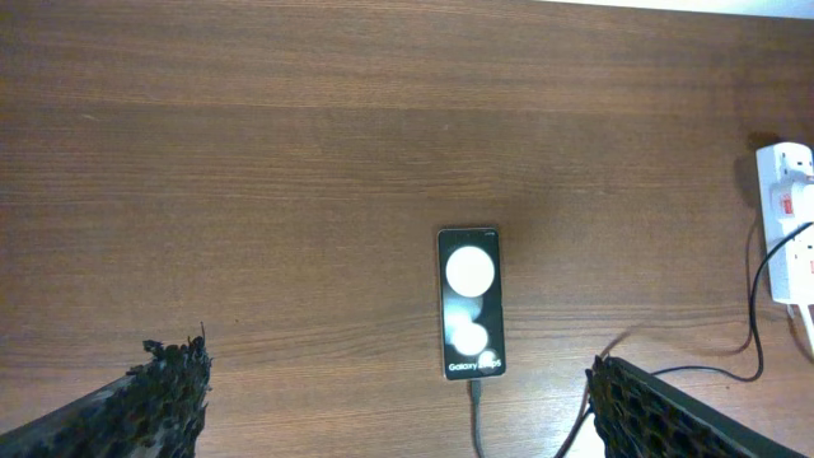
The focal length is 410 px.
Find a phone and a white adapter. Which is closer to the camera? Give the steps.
Phone: at (473, 345), depth ≈ 45.5 cm
White adapter: at (784, 158), depth ≈ 53.0 cm
Compare the depths: 45.5 < 53.0
Closer to the camera: phone
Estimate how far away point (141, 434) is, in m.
0.08
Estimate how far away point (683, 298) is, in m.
0.51
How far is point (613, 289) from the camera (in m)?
0.50
